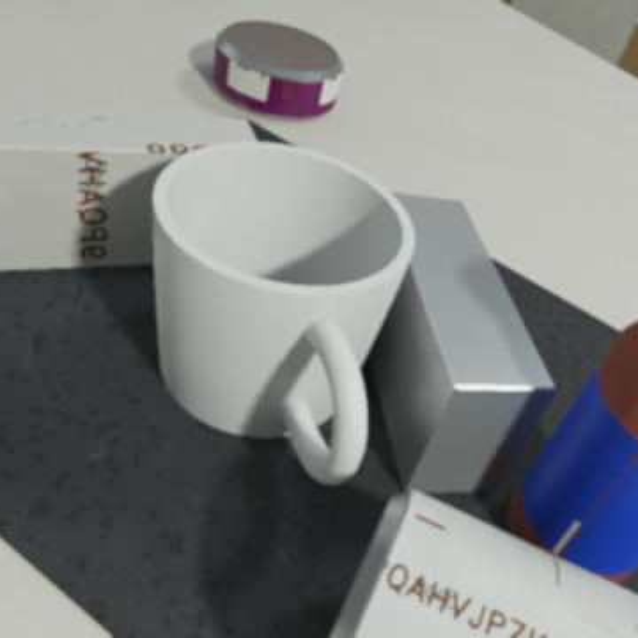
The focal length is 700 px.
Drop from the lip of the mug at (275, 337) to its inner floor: 0.073 metres
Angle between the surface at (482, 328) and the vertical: 90°
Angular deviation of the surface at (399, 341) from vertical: 0°
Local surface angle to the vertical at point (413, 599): 70°
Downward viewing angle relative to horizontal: 41°
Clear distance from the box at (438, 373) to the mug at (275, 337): 0.005 metres
